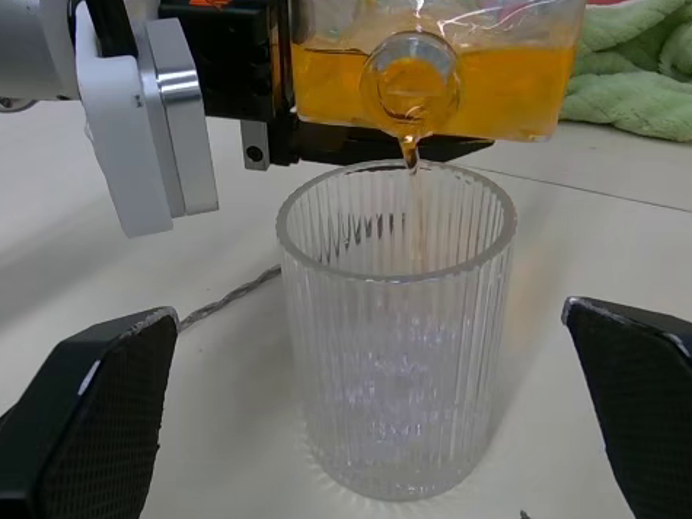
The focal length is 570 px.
> Give the 3D distance separating the square bottle at <431, 56> and the point at <335, 373>. Tell me briefly.
~9.4 cm
> Which is the far one, the point at <257, 293> or the square bottle at <431, 56>? Tell me briefly.
The point at <257, 293> lies farther out.
> how far between the point at <327, 95> and the point at <174, 158>
Tell me briefly.
Roughly 6.3 cm in a straight line.
> The point at <469, 268> is less than 9 cm from camera, true? Reply YES or NO.
NO
